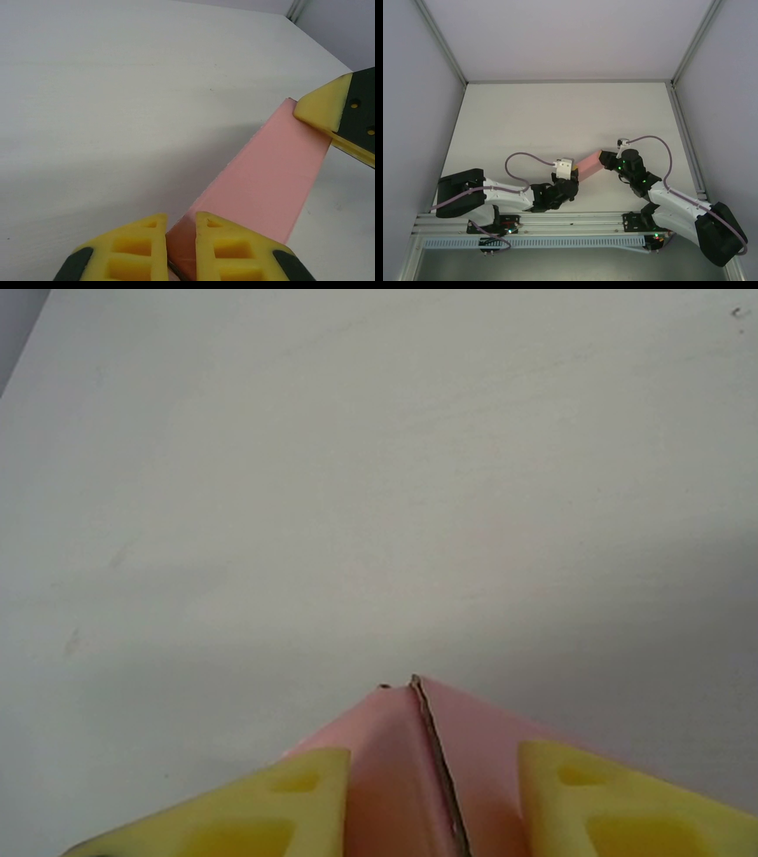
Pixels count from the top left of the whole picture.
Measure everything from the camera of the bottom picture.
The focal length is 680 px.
sideways move to the box seen at 404,810: 0.4 centimetres left
lens-to-box seen at 404,810 distance: 8.6 centimetres
